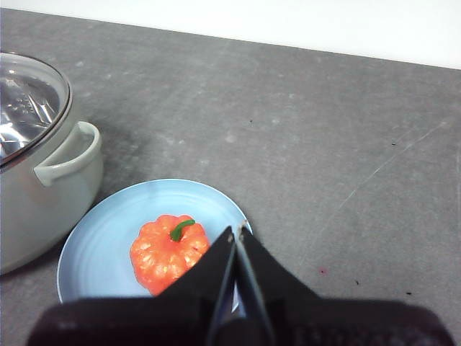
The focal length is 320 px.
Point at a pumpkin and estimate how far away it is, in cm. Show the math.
Position in the image: (169, 251)
Opposite edges: (135, 273), (196, 222)
Span in pixels = sqrt((196 - 135)^2 + (273 - 222)^2) = 80 px
Physical span ≈ 7.2 cm
Distance from the camera = focal length * physical span / span in pixels = 320 * 7.2 / 80 = 28.8 cm
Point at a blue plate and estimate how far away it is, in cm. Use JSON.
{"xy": [97, 249], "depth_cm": 36.0}
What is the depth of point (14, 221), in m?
0.290
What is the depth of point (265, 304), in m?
0.074
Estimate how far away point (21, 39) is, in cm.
70.9
